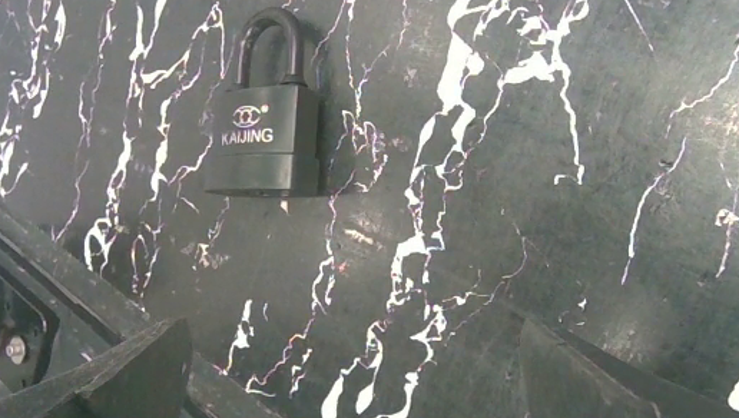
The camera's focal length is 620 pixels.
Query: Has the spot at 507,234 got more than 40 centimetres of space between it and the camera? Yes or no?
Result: no
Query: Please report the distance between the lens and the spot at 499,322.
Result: about 24.2 centimetres
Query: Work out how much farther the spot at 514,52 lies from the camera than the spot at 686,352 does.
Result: about 3.9 centimetres
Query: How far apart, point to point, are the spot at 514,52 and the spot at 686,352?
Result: about 12.5 centimetres
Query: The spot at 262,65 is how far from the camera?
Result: about 31.5 centimetres
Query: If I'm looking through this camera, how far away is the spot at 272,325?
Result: about 30.5 centimetres
